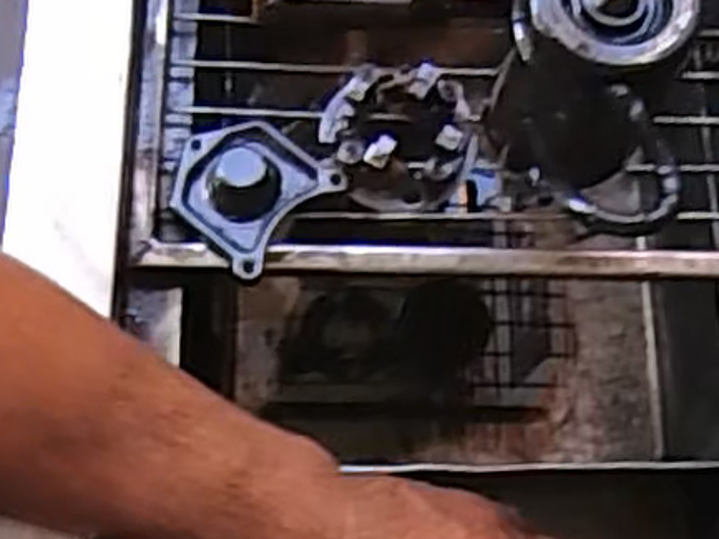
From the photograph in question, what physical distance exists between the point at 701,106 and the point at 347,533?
271 millimetres

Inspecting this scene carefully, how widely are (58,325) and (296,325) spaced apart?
485 millimetres

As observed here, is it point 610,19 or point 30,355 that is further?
point 610,19

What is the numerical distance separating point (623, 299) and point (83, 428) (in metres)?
0.406

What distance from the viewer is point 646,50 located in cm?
43.1

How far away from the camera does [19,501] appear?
16.04 inches

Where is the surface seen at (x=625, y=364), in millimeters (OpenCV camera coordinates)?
(163, 58, 699)

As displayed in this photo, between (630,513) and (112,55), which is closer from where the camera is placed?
(630,513)

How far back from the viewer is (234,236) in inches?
20.23

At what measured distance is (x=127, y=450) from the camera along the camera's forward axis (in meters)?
0.406

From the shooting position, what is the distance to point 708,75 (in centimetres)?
55.2

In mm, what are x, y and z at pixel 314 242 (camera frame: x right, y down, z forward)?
(-20, -12, 517)

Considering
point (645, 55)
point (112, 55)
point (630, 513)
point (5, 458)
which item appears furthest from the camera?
point (112, 55)

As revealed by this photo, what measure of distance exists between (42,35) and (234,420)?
0.387m

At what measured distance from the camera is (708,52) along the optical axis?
0.553 metres

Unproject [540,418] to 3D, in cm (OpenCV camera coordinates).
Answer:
(10.7, 8.8, 67.2)

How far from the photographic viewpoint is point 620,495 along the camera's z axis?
0.638 m

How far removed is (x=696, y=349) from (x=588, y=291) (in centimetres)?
8.7

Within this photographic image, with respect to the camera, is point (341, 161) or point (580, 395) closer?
point (341, 161)

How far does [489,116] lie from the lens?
535 mm

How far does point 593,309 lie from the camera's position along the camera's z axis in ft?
2.340

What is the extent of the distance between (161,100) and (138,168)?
43mm

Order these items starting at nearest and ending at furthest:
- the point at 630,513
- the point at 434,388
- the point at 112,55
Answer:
the point at 630,513 → the point at 112,55 → the point at 434,388
